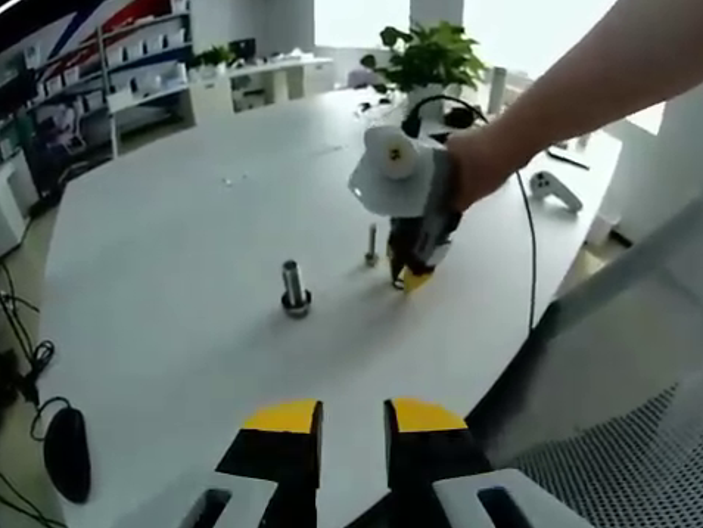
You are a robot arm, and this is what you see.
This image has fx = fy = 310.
Input: I want to know how far the stud seen at column 295, row 286 is from the camera.
(a) 110.4 centimetres
(b) 31.5 centimetres
(c) 206.5 centimetres
(d) 59.0 centimetres
Output: (b)
Input: Tell me how far into the scene the potted plant seen at column 431, row 50 sits, measured from the camera.
(a) 50.0 centimetres
(b) 78.4 centimetres
Output: (b)
Input: Tell me by how much the bolt seen at column 372, row 247 is farther from the camera than pixel column 490, row 139.
(a) 10.2 centimetres
(b) 6.1 centimetres
(c) 17.0 centimetres
(d) 28.3 centimetres
Output: (c)
Input: Could you estimate how far the white handle seen at column 551, row 185 is from the camera?
(a) 81.3 centimetres
(b) 125.2 centimetres
(c) 192.8 centimetres
(d) 52.8 centimetres
Output: (d)
Input: Based on this photo, what's the distance between the stud seen at column 295, row 286 and pixel column 490, row 139?
(a) 49.6 centimetres
(b) 5.0 centimetres
(c) 10.8 centimetres
(d) 23.1 centimetres
Output: (d)
Input: how much further back is pixel column 227, row 67 compared to pixel column 161, row 80
(a) 60.5 centimetres
(b) 39.6 centimetres
Output: (a)
Input: Determine the additional camera distance of pixel column 450, row 70 over pixel column 456, row 466.
(a) 45.2 centimetres
(b) 16.7 centimetres
(c) 74.4 centimetres
(d) 27.5 centimetres
Output: (c)
Input: Pixel column 380, row 5 vs pixel column 566, row 192: is the first one nearer the camera?
(a) No
(b) Yes
Output: (a)
